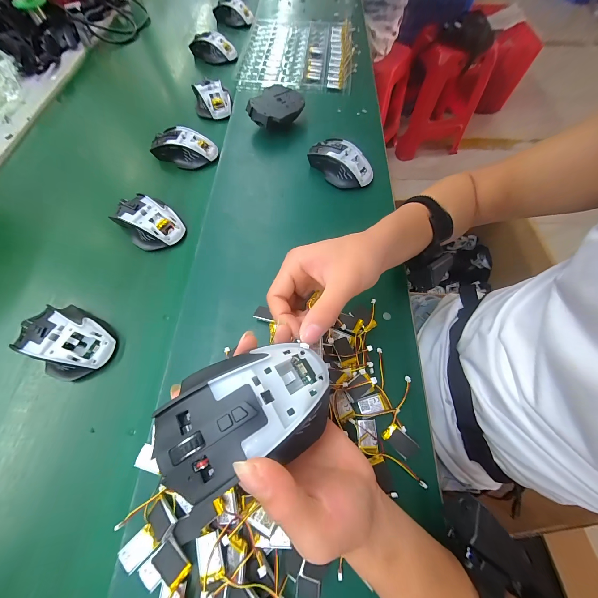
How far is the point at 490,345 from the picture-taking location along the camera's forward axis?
30.1 centimetres

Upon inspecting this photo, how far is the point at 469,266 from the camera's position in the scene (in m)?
1.034

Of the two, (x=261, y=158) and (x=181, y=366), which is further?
(x=261, y=158)

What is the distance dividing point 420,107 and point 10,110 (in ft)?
5.558

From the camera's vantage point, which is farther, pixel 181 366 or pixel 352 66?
pixel 352 66

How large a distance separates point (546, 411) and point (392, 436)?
0.140m

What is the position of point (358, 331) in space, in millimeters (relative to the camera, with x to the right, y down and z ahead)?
(72, 40, 309)

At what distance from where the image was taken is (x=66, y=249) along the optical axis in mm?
904

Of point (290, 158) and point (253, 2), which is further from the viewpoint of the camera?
point (253, 2)

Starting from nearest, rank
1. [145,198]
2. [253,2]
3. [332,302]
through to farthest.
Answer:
[332,302]
[145,198]
[253,2]

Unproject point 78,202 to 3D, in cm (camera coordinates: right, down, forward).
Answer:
(-74.9, -32.9, 86.7)

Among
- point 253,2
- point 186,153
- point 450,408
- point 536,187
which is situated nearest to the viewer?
point 536,187

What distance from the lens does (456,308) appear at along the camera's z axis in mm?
402

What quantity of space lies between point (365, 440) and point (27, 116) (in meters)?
0.868

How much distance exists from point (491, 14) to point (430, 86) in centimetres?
102.7

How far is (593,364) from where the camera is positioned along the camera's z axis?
20.5 centimetres

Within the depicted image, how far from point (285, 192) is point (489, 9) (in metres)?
2.406

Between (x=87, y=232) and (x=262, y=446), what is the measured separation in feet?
3.732

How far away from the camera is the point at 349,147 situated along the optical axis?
41.6 centimetres

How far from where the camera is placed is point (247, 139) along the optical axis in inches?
18.64

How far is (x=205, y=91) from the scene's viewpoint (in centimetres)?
50.2

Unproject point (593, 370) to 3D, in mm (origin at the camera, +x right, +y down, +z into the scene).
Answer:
(234, 57, 203)

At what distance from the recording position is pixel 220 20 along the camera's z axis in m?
0.717
